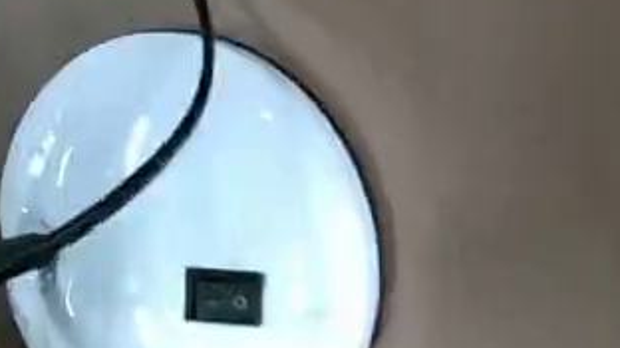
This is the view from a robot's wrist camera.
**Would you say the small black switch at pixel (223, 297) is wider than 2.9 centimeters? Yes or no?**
No.

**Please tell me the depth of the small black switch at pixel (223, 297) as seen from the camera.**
That's 224 millimeters.

